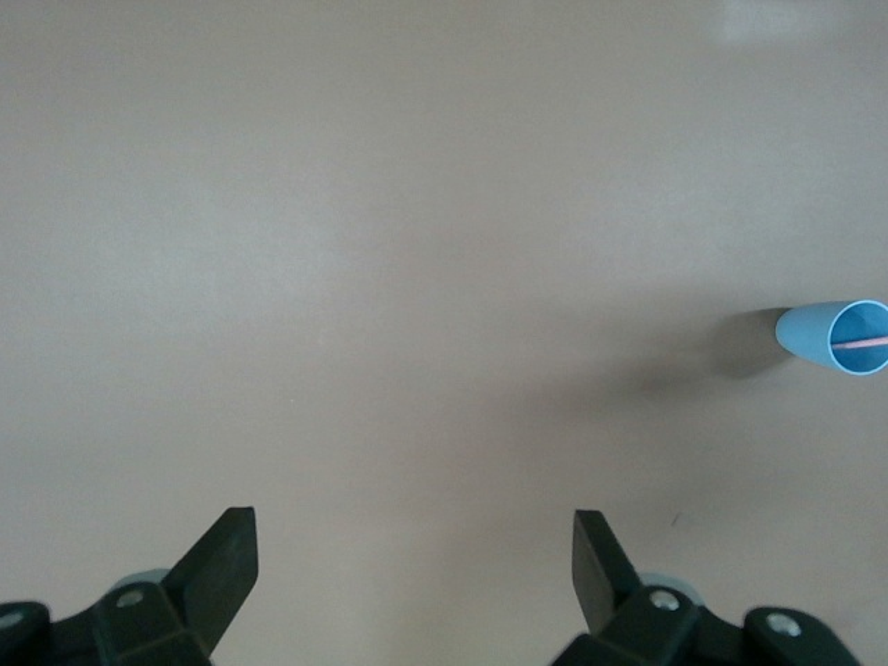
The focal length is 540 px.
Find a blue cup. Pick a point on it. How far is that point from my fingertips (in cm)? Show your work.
Where the fingertips would meet: pixel (414, 542), depth ≈ 16.4 cm
Blue cup: pixel (809, 329), depth ≈ 58.5 cm
Ahead = object depth - fingertip depth = 58.5 - 16.4 = 42.1 cm
Right of the fingertips ≈ 40.7 cm
Down from the fingertips ≈ -7.3 cm
Straight-line distance = √(ahead² + right² + down²) = √(42.1² + 40.7² + (-7.3)²) = 59.0 cm
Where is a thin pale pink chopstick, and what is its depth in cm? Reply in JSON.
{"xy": [865, 343], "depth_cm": 57.9}
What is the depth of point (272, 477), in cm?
65.0
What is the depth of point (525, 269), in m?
0.64
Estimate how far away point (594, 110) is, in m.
0.62
